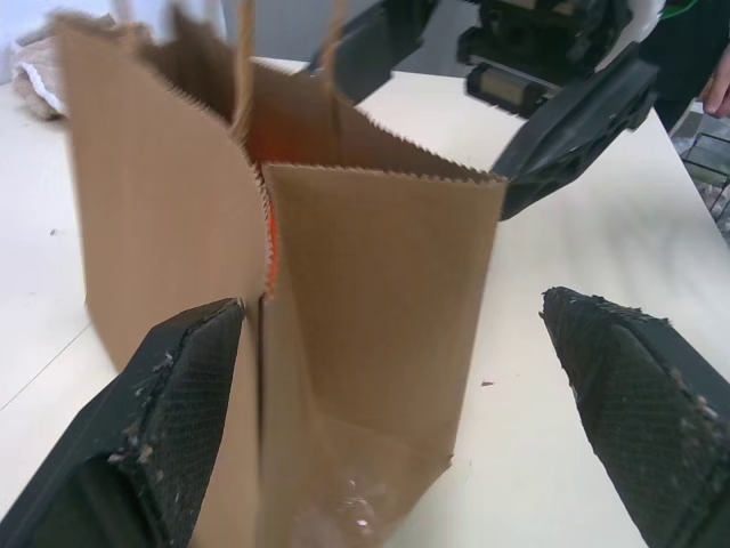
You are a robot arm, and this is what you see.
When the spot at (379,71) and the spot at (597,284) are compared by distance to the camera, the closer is the spot at (379,71).
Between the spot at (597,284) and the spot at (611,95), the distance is 18 centimetres.
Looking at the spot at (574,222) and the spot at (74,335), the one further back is the spot at (574,222).
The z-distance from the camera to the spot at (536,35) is 15 centimetres.
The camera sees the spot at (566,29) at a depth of 14 centimetres.
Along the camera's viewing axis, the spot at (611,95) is 14 centimetres out.
